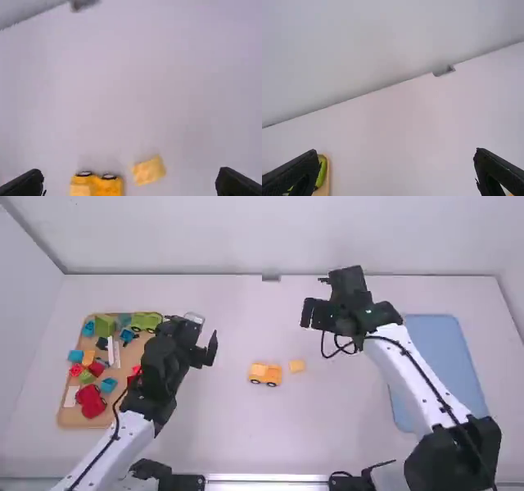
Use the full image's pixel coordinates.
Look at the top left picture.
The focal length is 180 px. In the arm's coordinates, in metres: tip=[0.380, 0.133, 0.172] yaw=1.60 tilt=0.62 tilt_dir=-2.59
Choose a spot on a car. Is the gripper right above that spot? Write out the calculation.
Car: pixel (95, 191)
Where the gripper would land: (175, 142)
Offset right in the picture ~ -0.127 m
Offset up in the picture ~ -0.081 m
Picture right, in the arm's axes = (cos(yaw), sin(yaw)) = (cos(1.60), sin(1.60)) = (-0.029, 1.000)
Picture up, in the arm's axes = (-sin(yaw), cos(yaw)) = (-1.000, -0.029)
Move = offset right * picture right + offset up * picture up = -0.127 * (-0.029, 1.000) + (-0.081) * (-1.000, -0.029) = (0.085, -0.125) m
New position = tip + move = (0.380, 0.133) + (0.085, -0.125) = (0.465, 0.008) m
Length of the move = sqrt(0.085**2 + (-0.125)**2) = 0.151 m
Lined up (within 0.02 m)? 0.151 >= 0.02, so no
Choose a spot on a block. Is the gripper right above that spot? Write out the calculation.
Block: pixel (148, 170)
Where the gripper would land: (175, 142)
Offset right in the picture ~ -0.039 m
Offset up in the picture ~ -0.043 m
Picture right, in the arm's axes = (cos(yaw), sin(yaw)) = (cos(1.60), sin(1.60)) = (-0.029, 1.000)
Picture up, in the arm's axes = (-sin(yaw), cos(yaw)) = (-1.000, -0.029)
Move = offset right * picture right + offset up * picture up = -0.039 * (-0.029, 1.000) + (-0.043) * (-1.000, -0.029) = (0.044, -0.038) m
New position = tip + move = (0.380, 0.133) + (0.044, -0.038) = (0.424, 0.095) m
Length of the move = sqrt(0.044**2 + (-0.038)**2) = 0.058 m
Lined up (within 0.02 m)? 0.058 >= 0.02, so no
